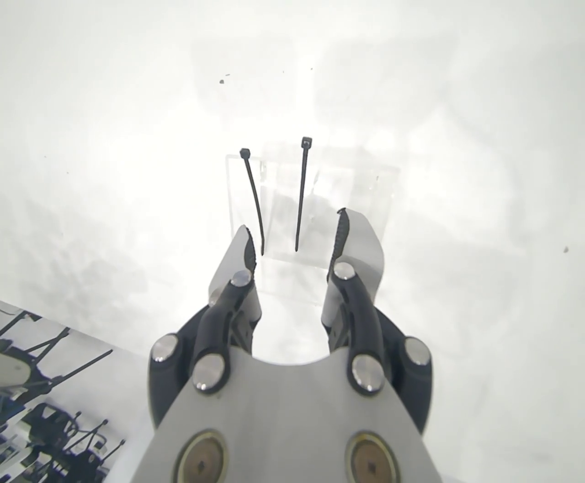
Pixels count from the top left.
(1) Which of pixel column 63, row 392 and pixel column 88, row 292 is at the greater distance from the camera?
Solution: From the camera's viewpoint, the farther of pixel column 63, row 392 and pixel column 88, row 292 is pixel column 63, row 392.
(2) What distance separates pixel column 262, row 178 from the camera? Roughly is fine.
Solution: Pixel column 262, row 178 lies at roughly 158 mm from the camera.
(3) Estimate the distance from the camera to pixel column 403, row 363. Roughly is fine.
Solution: From the lens, pixel column 403, row 363 is about 64 mm away.
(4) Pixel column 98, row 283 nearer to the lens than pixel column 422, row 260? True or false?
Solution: false
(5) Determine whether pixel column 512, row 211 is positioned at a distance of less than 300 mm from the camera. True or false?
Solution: true
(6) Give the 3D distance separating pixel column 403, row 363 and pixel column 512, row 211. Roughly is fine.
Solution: The real-world distance between pixel column 403, row 363 and pixel column 512, row 211 is approximately 127 mm.
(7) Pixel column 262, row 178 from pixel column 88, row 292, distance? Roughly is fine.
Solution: Going straight from pixel column 262, row 178 to pixel column 88, row 292 covers 318 mm.
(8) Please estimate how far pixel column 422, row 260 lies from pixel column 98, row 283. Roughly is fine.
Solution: As the crow flies, pixel column 422, row 260 to pixel column 98, row 283 is 377 mm.
